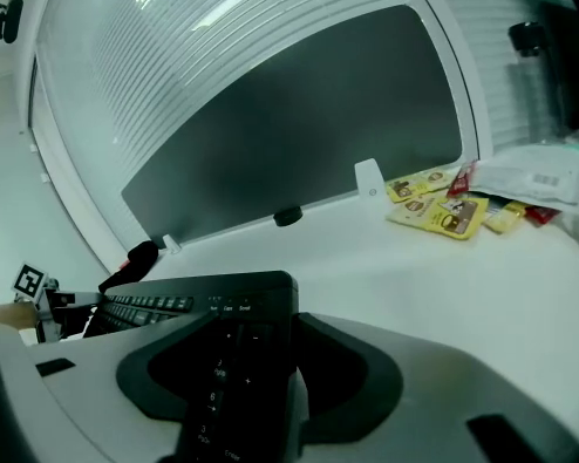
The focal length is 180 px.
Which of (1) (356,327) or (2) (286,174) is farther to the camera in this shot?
(2) (286,174)

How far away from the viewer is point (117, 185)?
44.0cm

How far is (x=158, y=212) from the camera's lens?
1.306ft

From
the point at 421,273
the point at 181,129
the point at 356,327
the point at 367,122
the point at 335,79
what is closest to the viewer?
the point at 356,327

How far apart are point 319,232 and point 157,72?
0.48m

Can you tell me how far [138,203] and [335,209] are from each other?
0.52 m

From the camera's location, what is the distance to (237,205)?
1.097 ft

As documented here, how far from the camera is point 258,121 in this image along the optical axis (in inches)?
9.20

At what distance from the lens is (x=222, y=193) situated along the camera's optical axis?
324mm

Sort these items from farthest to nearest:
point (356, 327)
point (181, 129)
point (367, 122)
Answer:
point (181, 129) > point (367, 122) > point (356, 327)

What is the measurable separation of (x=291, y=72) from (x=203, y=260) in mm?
353

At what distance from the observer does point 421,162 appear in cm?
22.1

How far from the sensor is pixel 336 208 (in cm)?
27.5

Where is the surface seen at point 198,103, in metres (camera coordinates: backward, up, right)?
(-0.276, 0.258, -0.175)

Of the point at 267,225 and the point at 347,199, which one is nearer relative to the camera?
the point at 347,199

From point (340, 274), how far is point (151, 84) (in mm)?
526

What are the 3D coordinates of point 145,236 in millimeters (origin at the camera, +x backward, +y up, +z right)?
(-545, -25, -542)

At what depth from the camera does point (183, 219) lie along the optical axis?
1.288ft

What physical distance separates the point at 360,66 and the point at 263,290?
272mm

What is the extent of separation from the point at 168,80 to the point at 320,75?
32.7 cm

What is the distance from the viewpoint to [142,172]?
32.9 centimetres

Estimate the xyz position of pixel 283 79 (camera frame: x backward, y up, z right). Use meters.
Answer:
(-0.193, 0.205, -0.002)

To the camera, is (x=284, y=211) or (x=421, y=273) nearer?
(x=421, y=273)
